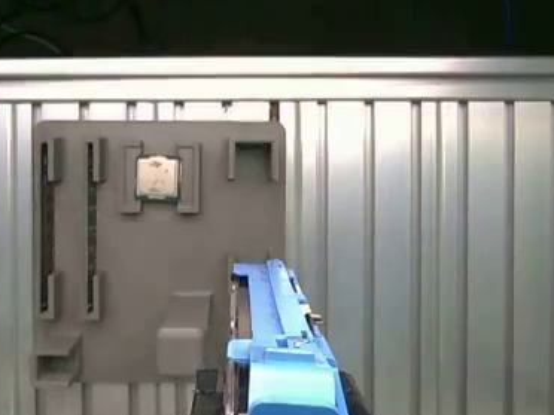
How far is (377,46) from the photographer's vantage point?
52.23 inches

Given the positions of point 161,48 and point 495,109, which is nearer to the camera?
point 495,109

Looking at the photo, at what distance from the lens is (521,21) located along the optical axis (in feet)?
4.421

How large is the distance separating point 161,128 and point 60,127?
0.274 feet

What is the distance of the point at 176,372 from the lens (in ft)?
1.163

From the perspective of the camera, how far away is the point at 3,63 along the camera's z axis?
1.541ft

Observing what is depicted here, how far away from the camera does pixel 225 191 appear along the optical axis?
0.483 m

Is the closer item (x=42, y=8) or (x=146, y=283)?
(x=146, y=283)

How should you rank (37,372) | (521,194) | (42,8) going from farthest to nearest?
1. (42,8)
2. (521,194)
3. (37,372)

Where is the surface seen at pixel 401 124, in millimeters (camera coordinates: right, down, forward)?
(104, -71, 501)

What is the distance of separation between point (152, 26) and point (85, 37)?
153mm

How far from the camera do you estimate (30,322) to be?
490 mm

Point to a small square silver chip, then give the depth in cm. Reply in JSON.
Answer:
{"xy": [158, 177], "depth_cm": 46.8}

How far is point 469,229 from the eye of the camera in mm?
512

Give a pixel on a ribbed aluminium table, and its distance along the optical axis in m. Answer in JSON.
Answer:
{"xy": [508, 255], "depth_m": 0.516}

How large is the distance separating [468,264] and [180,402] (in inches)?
10.66

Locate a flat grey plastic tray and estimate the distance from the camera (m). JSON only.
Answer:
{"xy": [212, 225], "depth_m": 0.485}

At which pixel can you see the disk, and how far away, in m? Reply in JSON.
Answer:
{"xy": [277, 327], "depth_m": 0.174}

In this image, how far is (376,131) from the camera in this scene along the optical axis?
0.499 m

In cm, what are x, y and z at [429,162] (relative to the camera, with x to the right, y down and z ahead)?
(12.8, -3.8, 50.5)

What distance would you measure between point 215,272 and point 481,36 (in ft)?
3.583
